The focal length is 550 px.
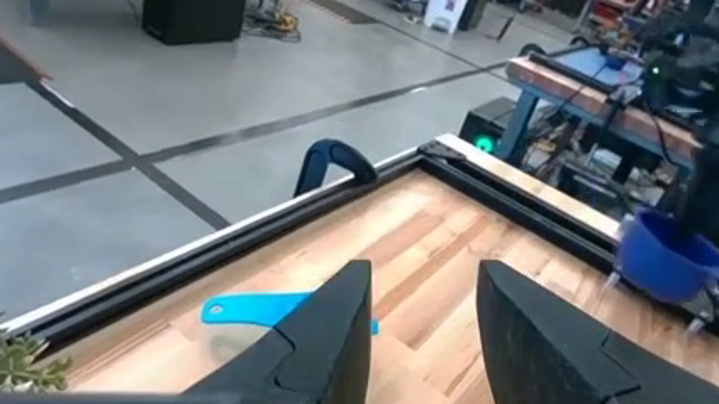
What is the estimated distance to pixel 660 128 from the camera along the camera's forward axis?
157.4 cm

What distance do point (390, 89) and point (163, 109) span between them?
167.0cm

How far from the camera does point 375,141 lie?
9.899 feet

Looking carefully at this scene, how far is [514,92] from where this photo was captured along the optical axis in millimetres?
4494

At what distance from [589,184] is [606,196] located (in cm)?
8.9

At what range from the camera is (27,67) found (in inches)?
102.55

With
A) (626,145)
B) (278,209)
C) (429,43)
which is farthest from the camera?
(429,43)

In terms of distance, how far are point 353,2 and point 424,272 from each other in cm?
537.3

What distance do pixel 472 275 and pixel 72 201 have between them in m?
1.68

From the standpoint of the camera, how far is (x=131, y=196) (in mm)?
1998

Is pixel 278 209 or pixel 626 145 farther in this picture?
pixel 626 145

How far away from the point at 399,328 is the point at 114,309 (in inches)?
9.64

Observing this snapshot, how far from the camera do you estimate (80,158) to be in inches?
82.86

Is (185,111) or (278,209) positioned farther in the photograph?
(185,111)

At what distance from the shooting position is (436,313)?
1.811 ft

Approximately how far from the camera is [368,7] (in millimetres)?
5615

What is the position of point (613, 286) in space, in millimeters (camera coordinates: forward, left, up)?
(696, -327, -108)

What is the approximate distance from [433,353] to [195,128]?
2.28 meters

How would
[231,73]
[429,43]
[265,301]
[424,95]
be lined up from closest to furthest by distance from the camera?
1. [265,301]
2. [231,73]
3. [424,95]
4. [429,43]

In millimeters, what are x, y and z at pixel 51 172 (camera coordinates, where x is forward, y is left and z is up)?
(1984, 1092, 106)

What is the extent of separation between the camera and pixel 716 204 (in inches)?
16.66

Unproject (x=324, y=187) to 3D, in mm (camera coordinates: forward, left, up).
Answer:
(681, 42, 18)

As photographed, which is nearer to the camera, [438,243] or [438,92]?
[438,243]
